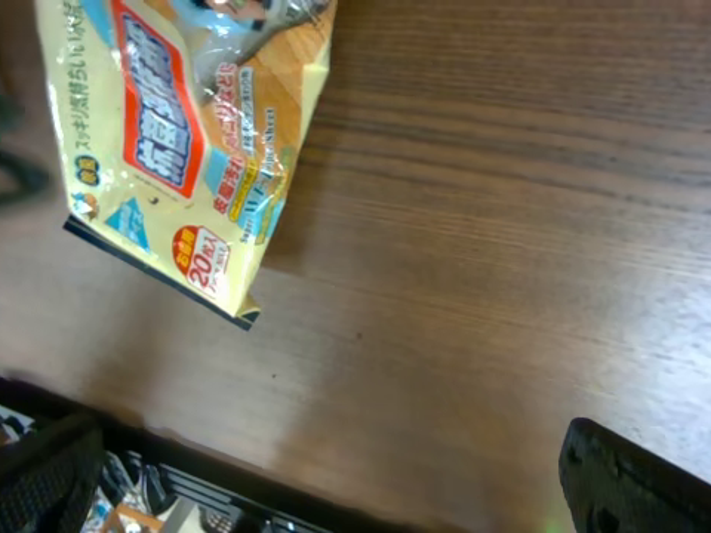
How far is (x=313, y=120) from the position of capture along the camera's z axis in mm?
211

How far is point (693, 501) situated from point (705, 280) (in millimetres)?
158

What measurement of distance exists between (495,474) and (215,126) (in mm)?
262

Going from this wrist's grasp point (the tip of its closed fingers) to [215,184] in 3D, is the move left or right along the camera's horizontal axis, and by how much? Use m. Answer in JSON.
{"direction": "left", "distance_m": 0.058}

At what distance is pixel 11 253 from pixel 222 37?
0.315 metres

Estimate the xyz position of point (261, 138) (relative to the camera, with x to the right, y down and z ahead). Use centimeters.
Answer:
(-3.9, -5.2, 19.4)

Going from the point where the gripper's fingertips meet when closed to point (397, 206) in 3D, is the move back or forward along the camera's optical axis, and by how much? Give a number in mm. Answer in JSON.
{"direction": "forward", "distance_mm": 126}

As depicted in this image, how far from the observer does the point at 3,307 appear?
1.413ft

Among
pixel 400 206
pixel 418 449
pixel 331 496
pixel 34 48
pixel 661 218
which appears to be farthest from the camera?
pixel 331 496

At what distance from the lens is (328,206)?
234 mm

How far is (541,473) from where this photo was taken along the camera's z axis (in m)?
0.290

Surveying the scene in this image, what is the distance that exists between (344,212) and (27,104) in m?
0.200

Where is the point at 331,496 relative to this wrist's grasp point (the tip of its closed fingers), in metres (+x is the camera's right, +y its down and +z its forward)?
(-0.015, 0.159, 0.307)

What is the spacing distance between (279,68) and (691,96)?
0.138m

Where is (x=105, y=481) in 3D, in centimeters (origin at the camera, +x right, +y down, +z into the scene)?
(-27.1, 23.4, 50.4)

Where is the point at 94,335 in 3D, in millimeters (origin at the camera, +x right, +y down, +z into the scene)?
(-223, 59, 396)

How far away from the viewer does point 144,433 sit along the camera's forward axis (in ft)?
1.548

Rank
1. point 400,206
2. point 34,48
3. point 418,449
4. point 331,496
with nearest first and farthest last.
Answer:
point 400,206 → point 34,48 → point 418,449 → point 331,496

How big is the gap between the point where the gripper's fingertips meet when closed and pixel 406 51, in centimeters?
14.6

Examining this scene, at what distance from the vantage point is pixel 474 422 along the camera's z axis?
285 mm

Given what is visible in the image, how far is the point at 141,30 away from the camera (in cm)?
17.9

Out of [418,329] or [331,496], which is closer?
[418,329]

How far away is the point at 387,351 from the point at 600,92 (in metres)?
0.168

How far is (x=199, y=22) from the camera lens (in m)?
0.170

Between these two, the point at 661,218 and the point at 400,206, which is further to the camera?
the point at 400,206

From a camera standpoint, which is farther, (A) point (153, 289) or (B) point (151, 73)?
(A) point (153, 289)

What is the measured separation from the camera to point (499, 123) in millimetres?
185
